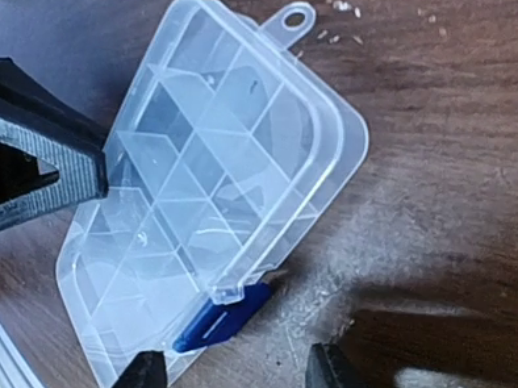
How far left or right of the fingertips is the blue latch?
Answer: Left by 0.4 centimeters.
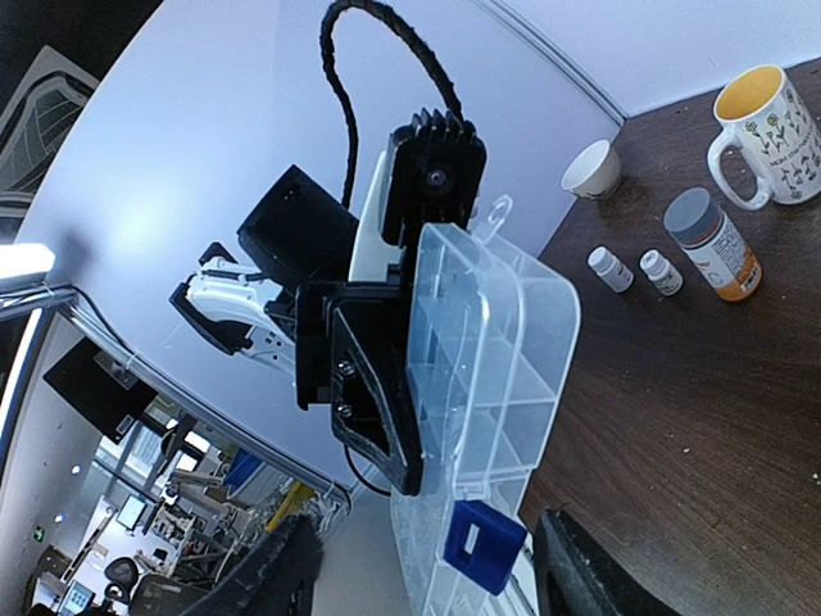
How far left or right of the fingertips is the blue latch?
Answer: Right by 1.4 centimeters.
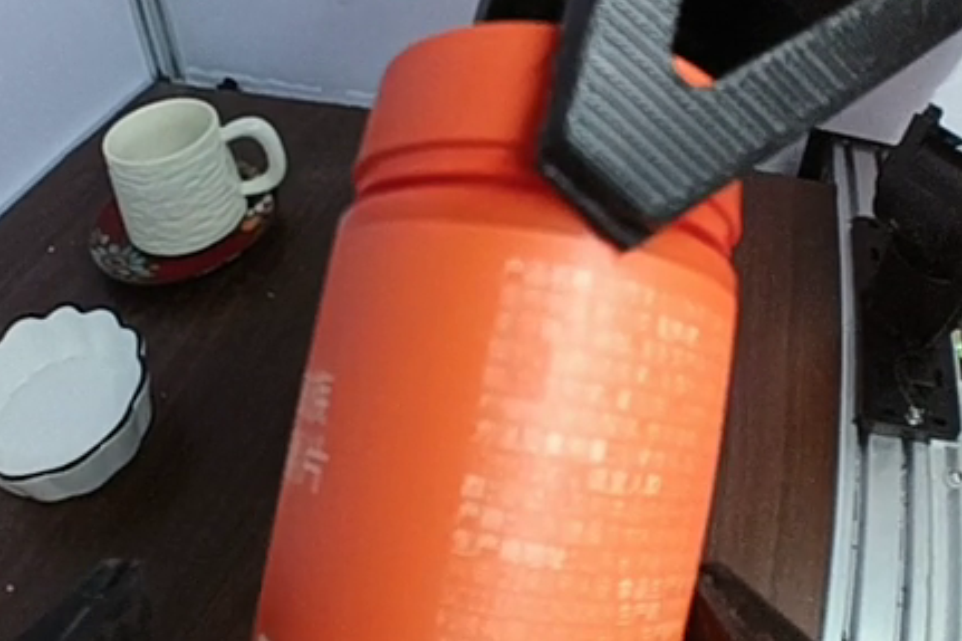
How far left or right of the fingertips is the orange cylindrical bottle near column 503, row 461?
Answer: Right by 0.8 centimeters.
